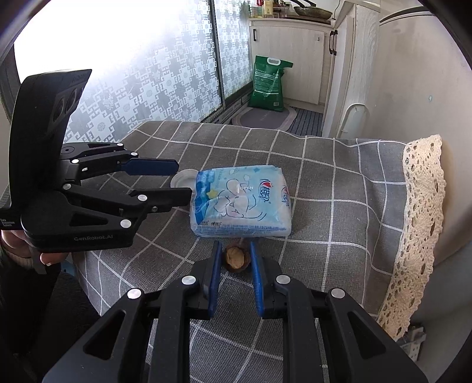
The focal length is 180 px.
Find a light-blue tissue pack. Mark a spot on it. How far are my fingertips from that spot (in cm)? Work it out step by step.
Where the fingertips would meet: at (236, 248), depth ≈ 12.9 cm
Light-blue tissue pack: at (243, 201), depth ≈ 12.8 cm
Ahead = object depth - fingertip depth = 12.8 - 12.9 = -0.1 cm
Right of the fingertips ≈ 0.5 cm
Down from the fingertips ≈ -3.5 cm
Total distance = √(ahead² + right² + down²) = √((-0.1)² + 0.5² + (-3.5)²) = 3.5 cm
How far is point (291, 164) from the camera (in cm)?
16.2
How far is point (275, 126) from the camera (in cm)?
105.8
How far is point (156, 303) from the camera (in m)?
0.064
